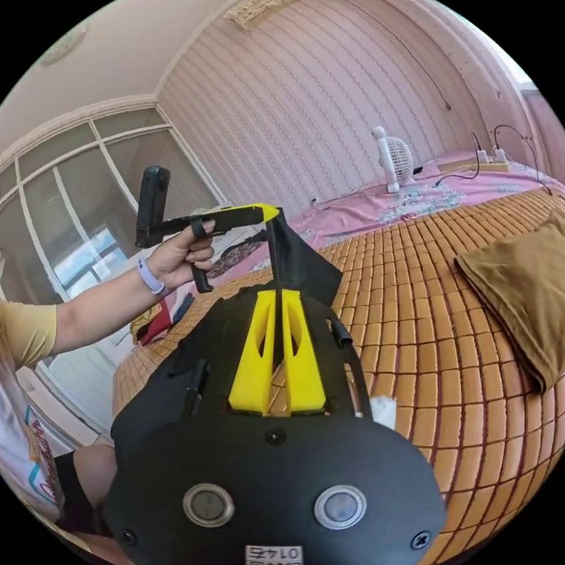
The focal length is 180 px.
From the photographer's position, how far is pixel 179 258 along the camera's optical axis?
259 millimetres

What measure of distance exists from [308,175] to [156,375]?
1974 millimetres

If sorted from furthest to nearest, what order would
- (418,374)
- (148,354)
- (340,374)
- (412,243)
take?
(148,354), (412,243), (418,374), (340,374)

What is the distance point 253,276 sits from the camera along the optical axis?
87.9 cm

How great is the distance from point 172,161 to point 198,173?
40.3 centimetres

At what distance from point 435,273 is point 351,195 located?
1.195 metres

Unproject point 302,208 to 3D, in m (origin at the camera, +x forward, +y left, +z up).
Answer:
(1.966, -0.220, 0.818)

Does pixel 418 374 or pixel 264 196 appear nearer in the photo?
pixel 418 374

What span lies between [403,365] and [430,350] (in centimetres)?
3.9

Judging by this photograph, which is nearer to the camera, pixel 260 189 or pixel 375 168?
pixel 375 168

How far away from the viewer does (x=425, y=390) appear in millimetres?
142

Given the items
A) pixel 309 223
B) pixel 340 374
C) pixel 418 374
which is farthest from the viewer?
pixel 309 223

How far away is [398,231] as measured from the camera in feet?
1.510

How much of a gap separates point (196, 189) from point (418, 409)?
2806 millimetres

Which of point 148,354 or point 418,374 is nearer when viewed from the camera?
point 418,374

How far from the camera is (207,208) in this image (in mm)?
2251

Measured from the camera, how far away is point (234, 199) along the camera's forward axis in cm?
226.7

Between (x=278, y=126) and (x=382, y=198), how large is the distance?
1418mm

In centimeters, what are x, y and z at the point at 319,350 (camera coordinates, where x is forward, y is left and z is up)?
(7.5, -1.6, -2.9)

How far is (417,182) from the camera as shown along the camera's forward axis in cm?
72.3

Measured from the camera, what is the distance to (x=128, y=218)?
4.788ft

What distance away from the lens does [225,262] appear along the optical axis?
1502mm

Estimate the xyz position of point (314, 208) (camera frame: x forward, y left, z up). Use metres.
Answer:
(1.679, -0.302, 0.709)
